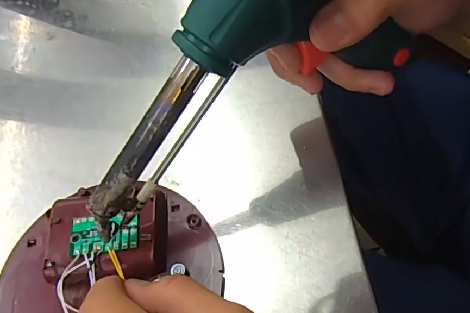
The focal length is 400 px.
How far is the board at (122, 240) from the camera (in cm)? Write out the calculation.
Edges: (69, 236), (138, 236)
True span ~ 3.7 cm
Apparent span = 138 - 69 = 69 px
Depth = focal length * true span / apparent span = 400 * 3.7 / 69 = 21.4 cm
